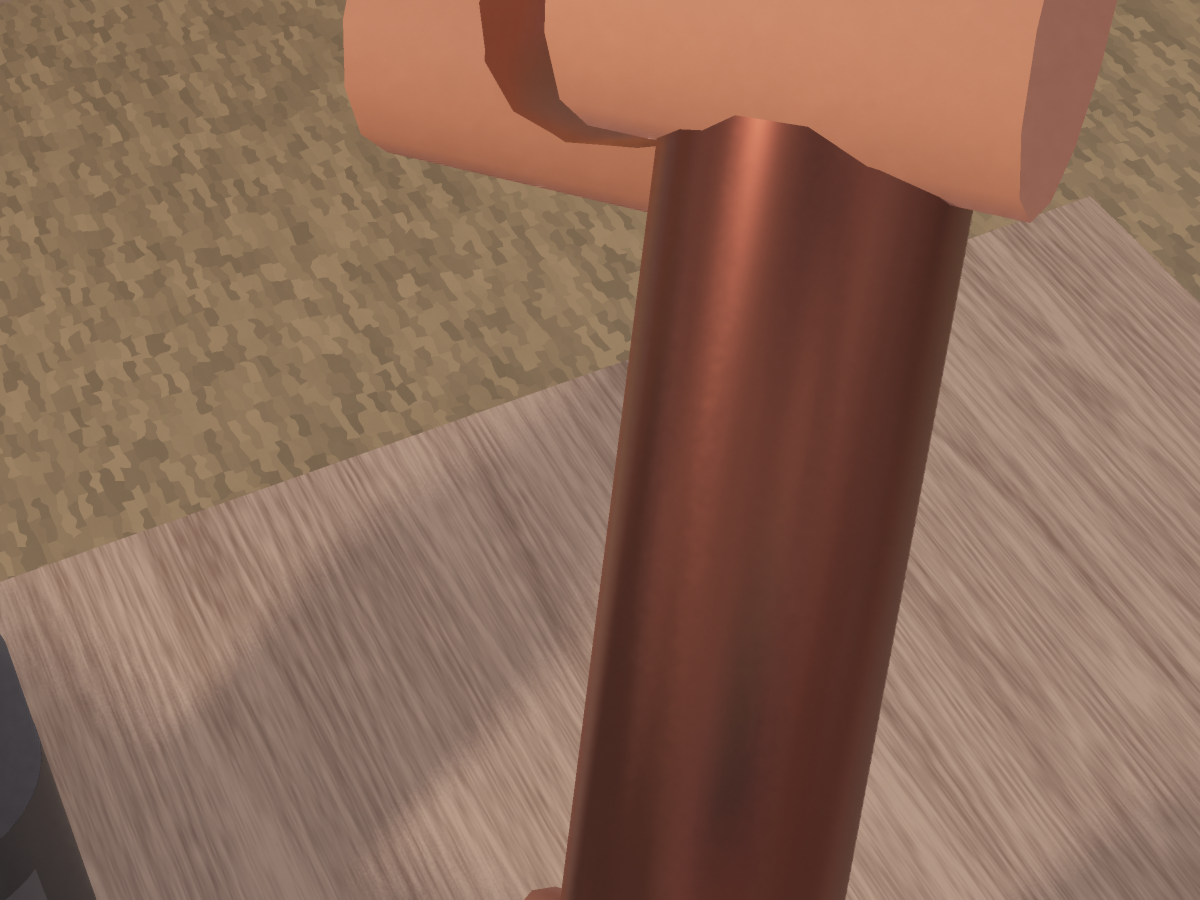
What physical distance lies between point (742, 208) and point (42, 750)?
318mm

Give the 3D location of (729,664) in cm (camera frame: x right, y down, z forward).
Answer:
(2.6, 4.4, 46.4)

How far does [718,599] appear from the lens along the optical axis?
46.0 centimetres

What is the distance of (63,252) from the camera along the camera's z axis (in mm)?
2535

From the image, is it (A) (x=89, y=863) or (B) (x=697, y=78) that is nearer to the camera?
(B) (x=697, y=78)

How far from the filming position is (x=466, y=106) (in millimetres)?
584

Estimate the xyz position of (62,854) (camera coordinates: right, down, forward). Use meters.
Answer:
(-0.156, 0.118, 0.665)

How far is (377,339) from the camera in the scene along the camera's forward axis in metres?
2.408

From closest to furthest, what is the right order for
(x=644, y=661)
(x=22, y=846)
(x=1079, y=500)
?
(x=644, y=661)
(x=22, y=846)
(x=1079, y=500)

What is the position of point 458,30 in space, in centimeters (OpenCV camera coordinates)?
(-3.6, -10.5, 57.5)

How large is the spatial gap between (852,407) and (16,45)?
2.553 m

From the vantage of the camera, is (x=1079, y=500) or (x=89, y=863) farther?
(x=1079, y=500)

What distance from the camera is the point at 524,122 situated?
57.9cm

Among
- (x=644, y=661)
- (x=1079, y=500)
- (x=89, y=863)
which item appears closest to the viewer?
(x=644, y=661)

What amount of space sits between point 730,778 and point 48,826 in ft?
0.849

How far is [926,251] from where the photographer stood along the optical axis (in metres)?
0.436

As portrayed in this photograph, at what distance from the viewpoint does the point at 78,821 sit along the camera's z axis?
0.816m

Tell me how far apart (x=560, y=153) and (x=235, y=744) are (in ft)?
1.106

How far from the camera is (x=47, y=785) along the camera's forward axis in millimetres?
651

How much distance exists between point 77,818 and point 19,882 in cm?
17.6

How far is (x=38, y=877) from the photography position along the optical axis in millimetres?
651

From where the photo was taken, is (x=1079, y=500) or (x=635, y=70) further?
(x=1079, y=500)

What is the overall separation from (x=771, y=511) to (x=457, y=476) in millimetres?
489
